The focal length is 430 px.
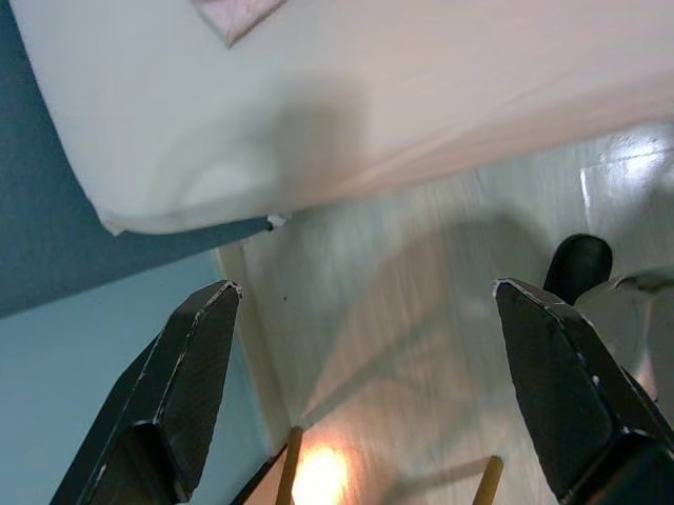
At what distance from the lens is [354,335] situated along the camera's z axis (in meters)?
0.748

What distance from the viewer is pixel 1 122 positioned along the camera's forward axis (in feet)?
1.013

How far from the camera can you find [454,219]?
2.086ft

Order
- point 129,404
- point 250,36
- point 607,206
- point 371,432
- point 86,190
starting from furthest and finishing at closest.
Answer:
point 371,432 → point 607,206 → point 86,190 → point 250,36 → point 129,404

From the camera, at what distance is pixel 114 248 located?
15.42 inches

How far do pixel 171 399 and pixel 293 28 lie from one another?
0.764 feet

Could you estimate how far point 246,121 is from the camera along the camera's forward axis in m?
0.272

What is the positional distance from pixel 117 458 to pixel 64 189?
1.146 feet

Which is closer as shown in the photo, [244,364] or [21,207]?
[21,207]

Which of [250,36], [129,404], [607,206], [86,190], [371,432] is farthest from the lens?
[371,432]

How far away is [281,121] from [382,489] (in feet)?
2.466

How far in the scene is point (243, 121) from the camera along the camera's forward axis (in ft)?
0.893

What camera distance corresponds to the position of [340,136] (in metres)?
0.256

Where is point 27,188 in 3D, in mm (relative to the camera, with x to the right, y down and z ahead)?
(-235, -47, 321)

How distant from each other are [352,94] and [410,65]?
3.5 cm

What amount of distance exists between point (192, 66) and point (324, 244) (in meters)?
0.473

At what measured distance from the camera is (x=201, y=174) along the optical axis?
0.301 meters

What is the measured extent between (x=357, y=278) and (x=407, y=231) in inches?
4.63

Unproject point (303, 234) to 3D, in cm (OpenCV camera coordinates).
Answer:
(-6.5, -3.0, 74.5)

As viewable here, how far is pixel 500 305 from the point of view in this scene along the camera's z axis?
0.361ft

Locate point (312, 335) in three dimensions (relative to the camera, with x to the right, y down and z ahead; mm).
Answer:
(-53, 153, 783)
